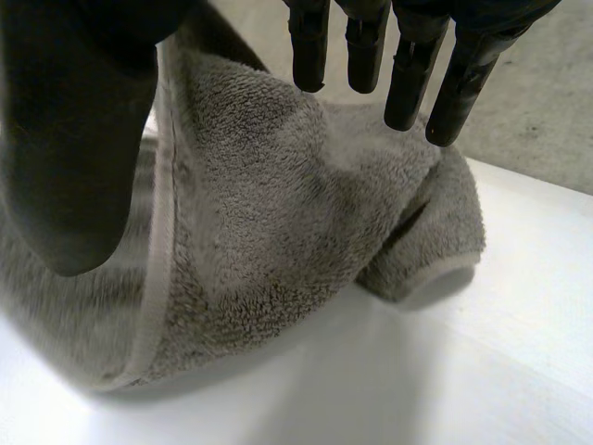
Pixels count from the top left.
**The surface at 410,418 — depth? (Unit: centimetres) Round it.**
15 cm

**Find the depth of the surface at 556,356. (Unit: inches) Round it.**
8 in

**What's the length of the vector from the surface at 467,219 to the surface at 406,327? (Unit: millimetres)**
96 mm

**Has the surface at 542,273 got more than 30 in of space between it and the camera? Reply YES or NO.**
NO

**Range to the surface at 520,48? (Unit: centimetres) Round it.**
59 cm

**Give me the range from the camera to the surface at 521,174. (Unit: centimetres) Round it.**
63 cm

